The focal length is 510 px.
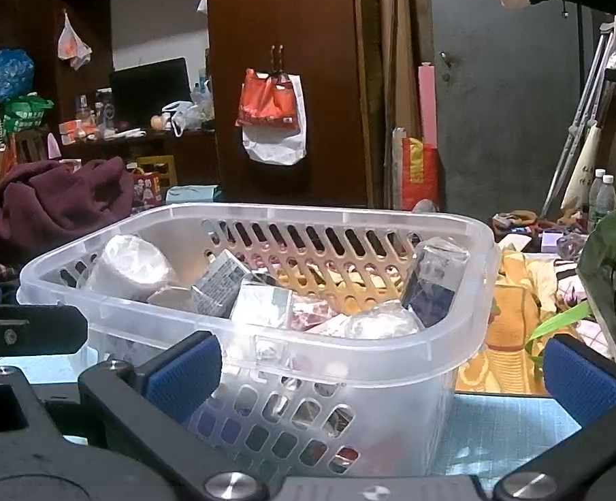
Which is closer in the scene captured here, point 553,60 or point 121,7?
point 553,60

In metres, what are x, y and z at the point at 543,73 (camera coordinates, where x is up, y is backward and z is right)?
(0.894, -2.259, 1.176)

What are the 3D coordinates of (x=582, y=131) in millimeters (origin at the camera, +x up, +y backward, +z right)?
(423, -1588, 972)

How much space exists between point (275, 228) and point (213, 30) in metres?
2.330

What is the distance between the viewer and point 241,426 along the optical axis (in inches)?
10.08

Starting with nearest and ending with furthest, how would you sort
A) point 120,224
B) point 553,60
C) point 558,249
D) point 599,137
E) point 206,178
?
point 120,224 < point 558,249 < point 599,137 < point 553,60 < point 206,178

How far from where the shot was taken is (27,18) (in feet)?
9.052

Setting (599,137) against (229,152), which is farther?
(229,152)

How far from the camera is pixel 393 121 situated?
254.4cm

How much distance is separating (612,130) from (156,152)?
2.360 meters

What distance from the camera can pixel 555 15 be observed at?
7.030 ft

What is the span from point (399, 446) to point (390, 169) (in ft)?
7.820

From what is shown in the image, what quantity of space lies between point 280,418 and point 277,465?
0.118 feet

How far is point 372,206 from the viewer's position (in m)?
2.474

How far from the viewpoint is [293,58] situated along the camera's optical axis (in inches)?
91.53

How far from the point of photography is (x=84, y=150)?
2907 millimetres

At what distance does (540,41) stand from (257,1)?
144.4cm

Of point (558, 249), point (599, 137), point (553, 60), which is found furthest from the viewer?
point (553, 60)

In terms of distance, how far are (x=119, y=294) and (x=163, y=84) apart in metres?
2.923

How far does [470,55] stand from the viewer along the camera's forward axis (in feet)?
7.678

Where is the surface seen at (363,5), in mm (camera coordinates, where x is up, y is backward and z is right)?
(1158, -2202, 235)

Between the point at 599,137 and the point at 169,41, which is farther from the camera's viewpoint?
the point at 169,41

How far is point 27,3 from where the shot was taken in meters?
2.723
